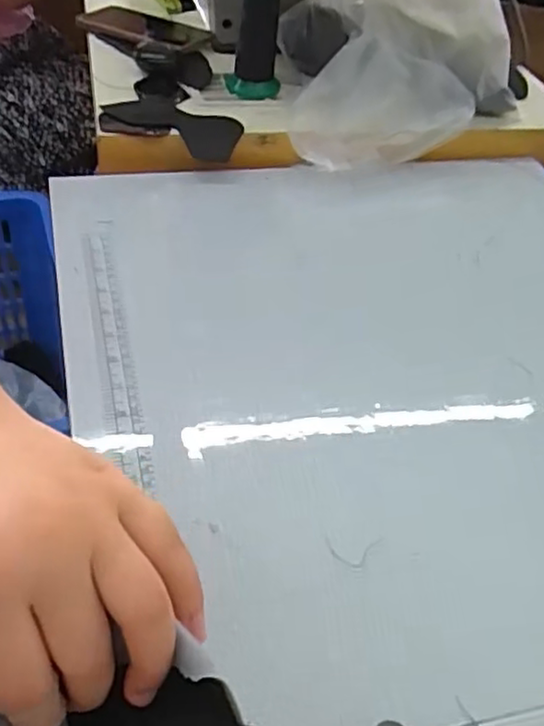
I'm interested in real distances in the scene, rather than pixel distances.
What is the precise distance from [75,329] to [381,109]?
1.334 feet

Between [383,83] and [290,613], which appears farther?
[383,83]

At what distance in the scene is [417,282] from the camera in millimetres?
692

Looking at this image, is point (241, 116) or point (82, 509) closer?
point (82, 509)

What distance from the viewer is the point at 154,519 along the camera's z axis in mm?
230

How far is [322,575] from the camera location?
38.4 centimetres

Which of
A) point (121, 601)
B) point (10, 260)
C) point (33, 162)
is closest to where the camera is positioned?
point (121, 601)

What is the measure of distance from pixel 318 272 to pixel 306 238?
0.129 ft

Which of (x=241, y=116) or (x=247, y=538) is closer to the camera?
(x=247, y=538)

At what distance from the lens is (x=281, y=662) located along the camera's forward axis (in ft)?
1.153

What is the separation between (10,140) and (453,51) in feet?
2.299

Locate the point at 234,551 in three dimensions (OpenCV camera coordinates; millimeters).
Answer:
(-23, 110, 385)

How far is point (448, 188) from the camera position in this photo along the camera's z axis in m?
0.679

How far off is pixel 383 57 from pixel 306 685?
23.87 inches

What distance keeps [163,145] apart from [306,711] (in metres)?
0.514

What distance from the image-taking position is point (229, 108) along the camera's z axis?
0.684m

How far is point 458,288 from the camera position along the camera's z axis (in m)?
0.692

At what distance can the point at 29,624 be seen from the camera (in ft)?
0.650

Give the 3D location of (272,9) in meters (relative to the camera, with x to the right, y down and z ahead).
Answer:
(0.000, -0.372, 0.681)

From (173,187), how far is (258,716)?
470 mm

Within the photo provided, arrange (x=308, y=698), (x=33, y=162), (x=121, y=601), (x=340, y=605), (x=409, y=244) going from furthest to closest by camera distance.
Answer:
(x=33, y=162)
(x=409, y=244)
(x=340, y=605)
(x=308, y=698)
(x=121, y=601)

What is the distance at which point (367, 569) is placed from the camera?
1.289 feet

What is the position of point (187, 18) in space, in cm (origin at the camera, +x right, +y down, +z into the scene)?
(-11.3, -45.7, 85.1)
